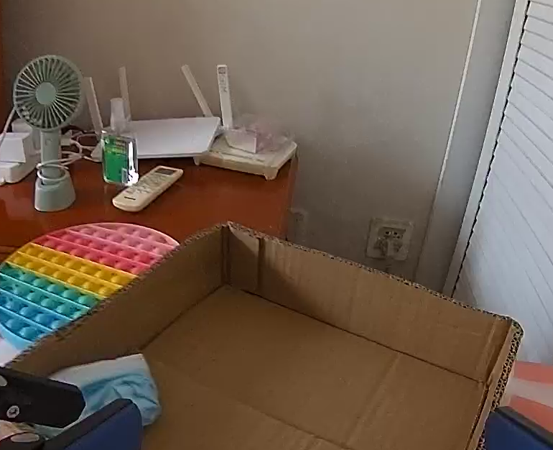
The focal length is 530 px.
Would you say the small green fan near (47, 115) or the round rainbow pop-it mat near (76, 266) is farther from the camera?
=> small green fan
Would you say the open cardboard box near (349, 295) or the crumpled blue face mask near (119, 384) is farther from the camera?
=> open cardboard box
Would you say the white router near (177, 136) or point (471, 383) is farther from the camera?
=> white router near (177, 136)
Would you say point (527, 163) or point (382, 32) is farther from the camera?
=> point (382, 32)
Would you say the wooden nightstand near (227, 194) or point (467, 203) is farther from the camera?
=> point (467, 203)
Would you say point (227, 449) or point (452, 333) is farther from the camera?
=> point (452, 333)
